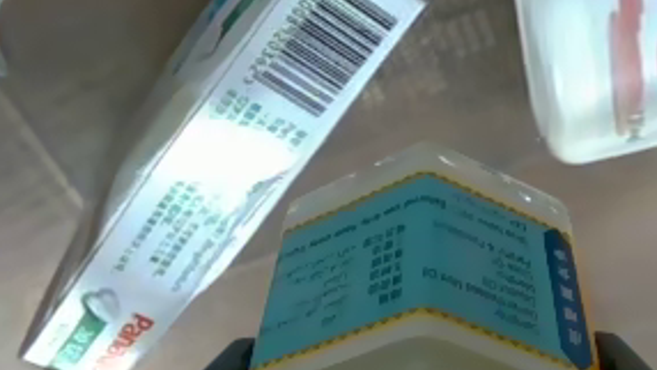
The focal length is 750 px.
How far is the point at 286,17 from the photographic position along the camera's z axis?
0.441 feet

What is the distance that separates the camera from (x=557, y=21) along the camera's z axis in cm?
16.0

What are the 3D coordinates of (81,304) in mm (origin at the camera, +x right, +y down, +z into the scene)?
(-52, 25, 173)

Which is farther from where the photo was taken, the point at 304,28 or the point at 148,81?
the point at 148,81

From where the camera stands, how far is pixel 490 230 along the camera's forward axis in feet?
0.29

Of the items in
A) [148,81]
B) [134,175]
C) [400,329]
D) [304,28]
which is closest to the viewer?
[400,329]

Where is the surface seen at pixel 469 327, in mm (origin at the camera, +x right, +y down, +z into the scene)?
(14, 14, 76)

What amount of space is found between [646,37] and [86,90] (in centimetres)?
14.2

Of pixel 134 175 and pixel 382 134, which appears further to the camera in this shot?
pixel 382 134

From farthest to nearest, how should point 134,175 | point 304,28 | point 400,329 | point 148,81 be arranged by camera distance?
point 148,81
point 134,175
point 304,28
point 400,329

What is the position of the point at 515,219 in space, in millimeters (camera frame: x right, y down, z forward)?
(23, 4, 92)

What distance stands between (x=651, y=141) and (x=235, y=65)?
105mm

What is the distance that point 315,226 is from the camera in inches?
3.89

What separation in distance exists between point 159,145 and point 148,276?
3.2cm

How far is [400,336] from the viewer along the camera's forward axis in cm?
7.5

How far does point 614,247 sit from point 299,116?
0.14m

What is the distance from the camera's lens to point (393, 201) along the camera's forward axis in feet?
0.30

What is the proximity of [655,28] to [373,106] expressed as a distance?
0.260ft

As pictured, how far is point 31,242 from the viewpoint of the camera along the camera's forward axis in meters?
0.23

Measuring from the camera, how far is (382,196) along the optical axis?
0.10 m

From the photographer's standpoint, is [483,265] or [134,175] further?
[134,175]

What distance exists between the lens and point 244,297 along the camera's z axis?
24.5 centimetres

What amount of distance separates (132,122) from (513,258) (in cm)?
13.0
